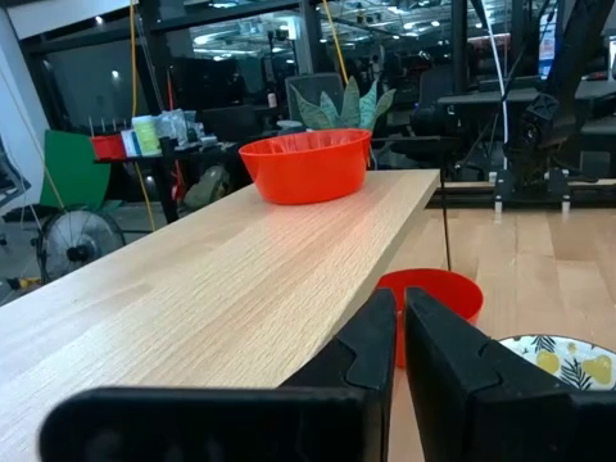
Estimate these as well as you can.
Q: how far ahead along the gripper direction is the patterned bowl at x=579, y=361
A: about 14.9 centimetres
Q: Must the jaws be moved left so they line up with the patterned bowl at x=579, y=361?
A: no
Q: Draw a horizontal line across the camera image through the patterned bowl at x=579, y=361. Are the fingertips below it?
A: no
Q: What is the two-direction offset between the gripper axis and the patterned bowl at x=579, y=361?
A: 14.4 centimetres to the right and 12.9 centimetres down
